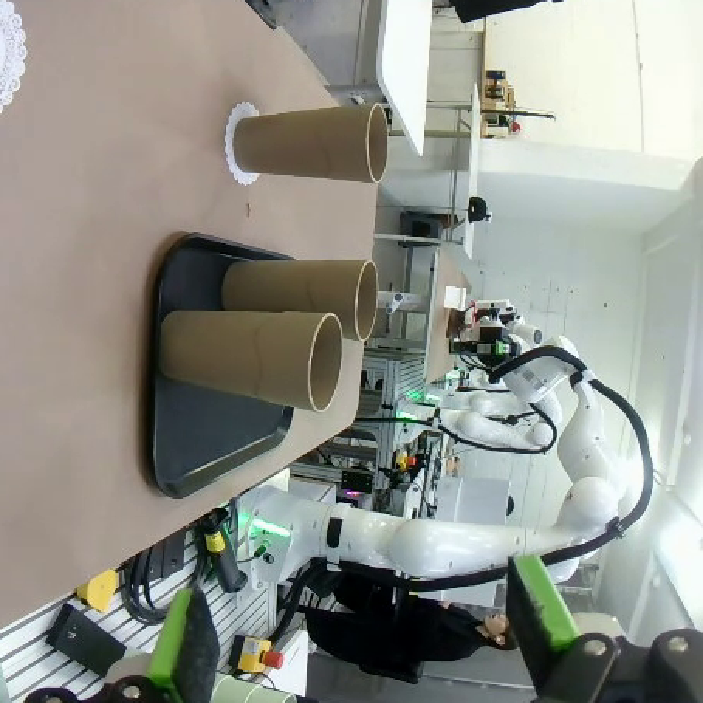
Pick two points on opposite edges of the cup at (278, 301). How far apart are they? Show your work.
Physical size ≈ 16.4 cm
Opposite edges: (222, 301), (375, 301)
Apparent size = 375 - 222 = 153 px
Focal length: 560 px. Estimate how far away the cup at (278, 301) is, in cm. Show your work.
Distance from the camera = focal length · physical size / apparent size = 560 · 16.4 / 153 = 60.0 cm
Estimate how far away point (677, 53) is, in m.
3.405
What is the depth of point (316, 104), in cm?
81.6
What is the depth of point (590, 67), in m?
3.699
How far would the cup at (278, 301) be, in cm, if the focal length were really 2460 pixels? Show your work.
Distance from the camera = focal length · physical size / apparent size = 2460 · 16.4 / 153 = 263.7 cm
